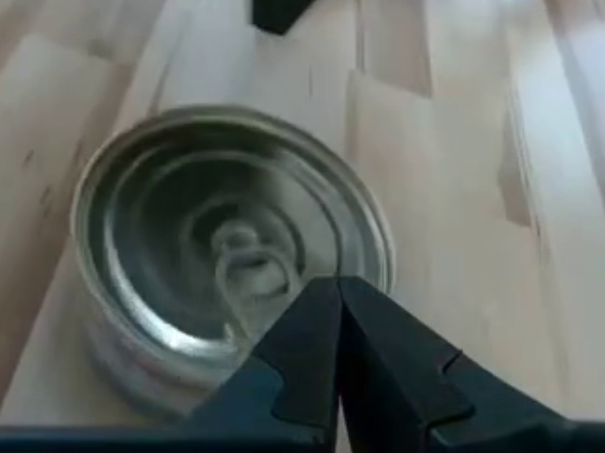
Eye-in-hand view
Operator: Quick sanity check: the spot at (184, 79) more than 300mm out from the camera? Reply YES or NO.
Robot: NO.
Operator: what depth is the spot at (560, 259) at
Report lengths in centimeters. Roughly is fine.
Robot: 25cm.
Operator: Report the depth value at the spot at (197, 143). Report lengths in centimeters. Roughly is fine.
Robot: 16cm.
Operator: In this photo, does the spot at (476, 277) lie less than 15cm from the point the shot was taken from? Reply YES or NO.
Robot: NO.
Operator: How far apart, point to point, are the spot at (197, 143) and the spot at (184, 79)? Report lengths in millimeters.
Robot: 84mm.
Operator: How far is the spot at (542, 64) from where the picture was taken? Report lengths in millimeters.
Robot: 338mm.
